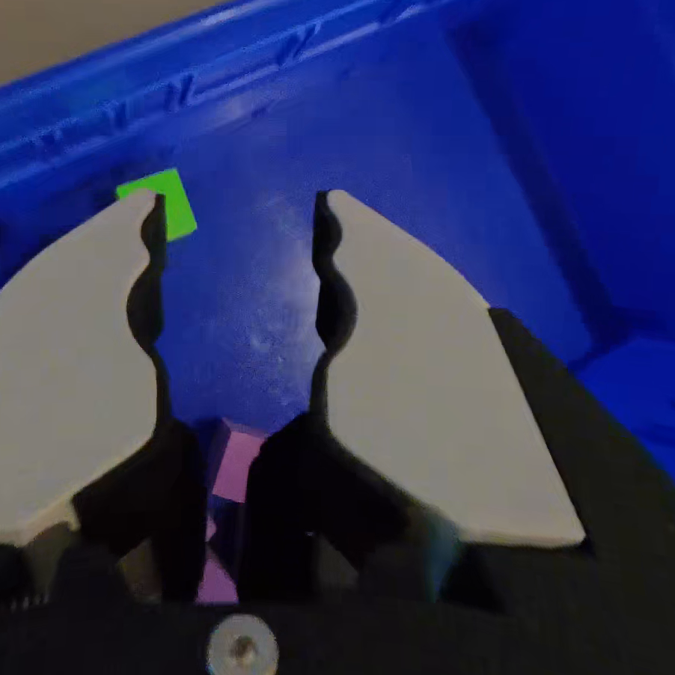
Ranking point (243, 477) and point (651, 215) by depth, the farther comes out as point (651, 215).
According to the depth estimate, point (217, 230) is 26 centimetres from the camera.
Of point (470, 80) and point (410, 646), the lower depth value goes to point (410, 646).
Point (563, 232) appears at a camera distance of 33 centimetres.
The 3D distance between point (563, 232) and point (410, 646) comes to 30 centimetres.
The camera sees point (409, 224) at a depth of 29 centimetres.
